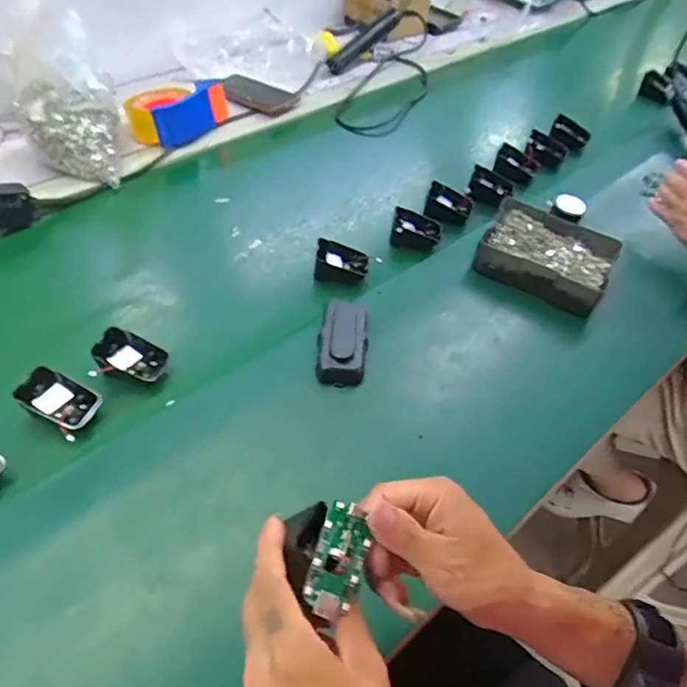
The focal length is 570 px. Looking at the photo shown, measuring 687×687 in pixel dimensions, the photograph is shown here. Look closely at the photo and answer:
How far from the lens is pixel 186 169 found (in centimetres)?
91.0

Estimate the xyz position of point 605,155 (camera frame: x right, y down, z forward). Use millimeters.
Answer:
(445, -320, 968)

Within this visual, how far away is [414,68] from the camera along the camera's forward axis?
47.29 inches

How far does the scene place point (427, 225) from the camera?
0.775m

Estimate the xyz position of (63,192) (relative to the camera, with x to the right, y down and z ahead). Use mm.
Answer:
(-382, -207, 777)

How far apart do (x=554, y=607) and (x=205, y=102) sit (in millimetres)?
852

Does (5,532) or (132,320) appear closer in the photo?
(5,532)

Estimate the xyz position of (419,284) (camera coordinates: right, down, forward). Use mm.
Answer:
(94, -72, 698)

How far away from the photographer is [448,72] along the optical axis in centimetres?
116.8

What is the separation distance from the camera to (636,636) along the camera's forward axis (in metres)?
0.359

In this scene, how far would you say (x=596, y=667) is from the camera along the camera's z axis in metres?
0.360

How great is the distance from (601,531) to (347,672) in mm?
1005

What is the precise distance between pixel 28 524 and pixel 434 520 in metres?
0.350

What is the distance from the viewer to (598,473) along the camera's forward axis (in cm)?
109.2

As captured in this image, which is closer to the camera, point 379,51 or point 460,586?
point 460,586

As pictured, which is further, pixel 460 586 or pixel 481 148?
pixel 481 148

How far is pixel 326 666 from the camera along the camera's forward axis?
0.294 m

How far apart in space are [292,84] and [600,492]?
959mm

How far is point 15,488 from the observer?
0.506 meters

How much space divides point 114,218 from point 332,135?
40.2 cm

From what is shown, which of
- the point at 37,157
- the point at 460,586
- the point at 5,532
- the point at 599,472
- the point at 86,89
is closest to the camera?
the point at 460,586

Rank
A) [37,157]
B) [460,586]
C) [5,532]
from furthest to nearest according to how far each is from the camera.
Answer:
[37,157]
[5,532]
[460,586]

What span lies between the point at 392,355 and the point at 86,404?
317 millimetres
